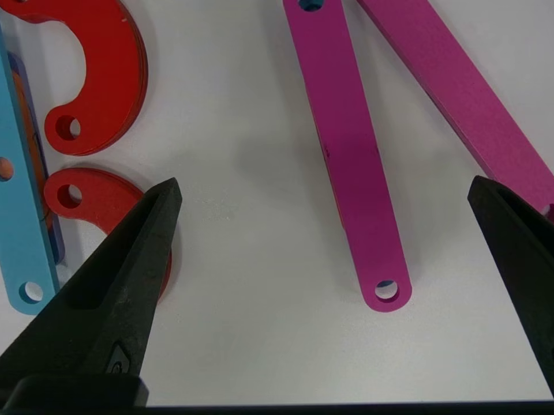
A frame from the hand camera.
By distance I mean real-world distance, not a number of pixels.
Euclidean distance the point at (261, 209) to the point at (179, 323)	6.3cm
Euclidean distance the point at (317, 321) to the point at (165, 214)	8.5cm
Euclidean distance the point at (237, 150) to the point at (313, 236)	4.6cm
